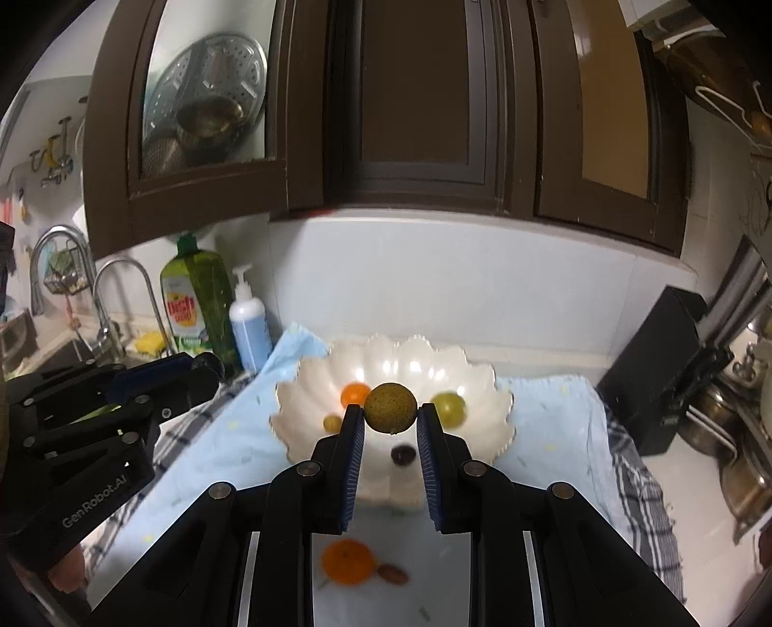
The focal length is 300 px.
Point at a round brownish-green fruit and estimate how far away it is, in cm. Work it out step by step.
Pixel: (390, 408)
Edges: (385, 433), (395, 383)
Span in the image = √((395 − 385)² + (433 − 383)²) = 51 px
Actual span ≈ 2.1 cm
Depth = focal length × actual span / span in the image = 300 × 2.1 / 51 = 12.4 cm
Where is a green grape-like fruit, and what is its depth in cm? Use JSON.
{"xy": [449, 410], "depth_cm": 35.0}
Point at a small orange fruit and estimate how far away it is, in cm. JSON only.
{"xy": [355, 392], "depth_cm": 38.5}
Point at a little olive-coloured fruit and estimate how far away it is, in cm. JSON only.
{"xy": [331, 423], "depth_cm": 35.2}
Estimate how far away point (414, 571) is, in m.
0.207
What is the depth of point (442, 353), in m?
0.438
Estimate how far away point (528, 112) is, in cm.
33.1
